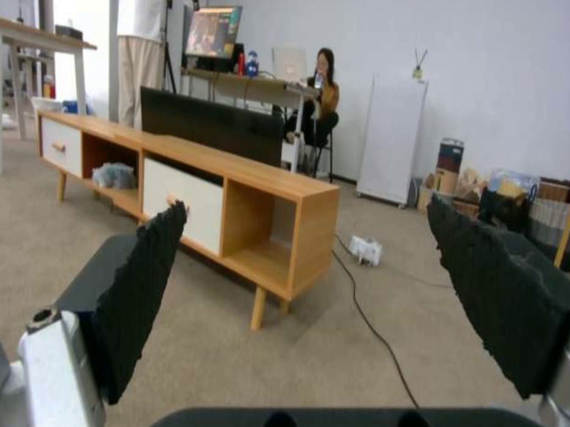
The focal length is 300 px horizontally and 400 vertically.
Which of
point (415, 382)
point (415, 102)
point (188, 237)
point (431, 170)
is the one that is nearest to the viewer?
point (415, 382)

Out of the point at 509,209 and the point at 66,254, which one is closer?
the point at 66,254

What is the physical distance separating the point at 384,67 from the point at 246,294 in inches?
137.69

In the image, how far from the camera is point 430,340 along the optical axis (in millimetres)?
1188

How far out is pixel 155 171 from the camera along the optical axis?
49.28 inches

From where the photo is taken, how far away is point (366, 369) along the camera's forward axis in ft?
3.183

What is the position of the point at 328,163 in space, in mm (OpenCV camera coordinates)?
(601, -524, 4186)

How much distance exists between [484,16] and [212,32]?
3.034 metres

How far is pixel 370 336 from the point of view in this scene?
44.49 inches

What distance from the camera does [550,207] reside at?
7.996 feet

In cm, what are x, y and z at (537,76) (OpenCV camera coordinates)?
(274.4, -111.8, 324.8)

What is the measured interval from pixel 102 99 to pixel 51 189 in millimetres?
1840

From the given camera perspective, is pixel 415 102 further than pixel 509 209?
Yes

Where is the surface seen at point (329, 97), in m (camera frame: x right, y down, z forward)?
(0.441, -0.869, 2.978)

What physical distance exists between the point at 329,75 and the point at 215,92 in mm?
1170

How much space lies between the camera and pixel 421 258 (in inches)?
79.73

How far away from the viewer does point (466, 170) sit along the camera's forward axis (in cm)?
348.5

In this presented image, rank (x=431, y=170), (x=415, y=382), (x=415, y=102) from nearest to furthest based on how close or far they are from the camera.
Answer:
1. (x=415, y=382)
2. (x=415, y=102)
3. (x=431, y=170)

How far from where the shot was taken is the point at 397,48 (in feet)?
12.504

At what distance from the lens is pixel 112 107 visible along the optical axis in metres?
3.333

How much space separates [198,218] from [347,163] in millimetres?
3492

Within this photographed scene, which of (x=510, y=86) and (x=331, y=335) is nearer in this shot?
(x=331, y=335)

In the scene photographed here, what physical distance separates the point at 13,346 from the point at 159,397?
41.4 cm
